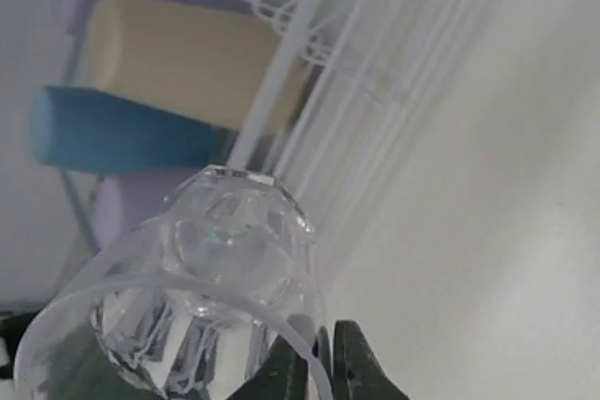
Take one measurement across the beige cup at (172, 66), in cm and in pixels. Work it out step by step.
Physical size ≈ 6.9 cm
Endpoints: (160, 107), (191, 5)
Size in pixels = √((191 − 160)² + (107 − 5)²) = 107 px
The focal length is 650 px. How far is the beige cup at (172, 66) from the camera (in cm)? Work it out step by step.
Distance = focal length × physical size ÷ size in pixels = 650 × 6.9 ÷ 107 = 41.9 cm
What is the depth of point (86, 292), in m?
0.118
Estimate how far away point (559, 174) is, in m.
0.324
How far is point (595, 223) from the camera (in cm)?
30.8
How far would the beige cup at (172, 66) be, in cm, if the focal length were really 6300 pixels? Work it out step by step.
Distance = focal length × physical size ÷ size in pixels = 6300 × 6.9 ÷ 107 = 406.3 cm
